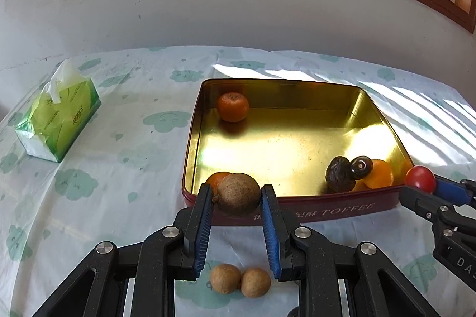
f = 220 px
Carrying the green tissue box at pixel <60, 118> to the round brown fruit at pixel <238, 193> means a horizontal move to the right in the frame.
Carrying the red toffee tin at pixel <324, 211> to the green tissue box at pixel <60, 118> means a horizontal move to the left in the frame.
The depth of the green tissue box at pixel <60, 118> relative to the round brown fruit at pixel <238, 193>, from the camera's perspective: farther.
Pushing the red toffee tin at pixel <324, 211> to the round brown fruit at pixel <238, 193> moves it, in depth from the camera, closer
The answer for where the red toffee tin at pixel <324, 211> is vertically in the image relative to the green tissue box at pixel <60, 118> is down.
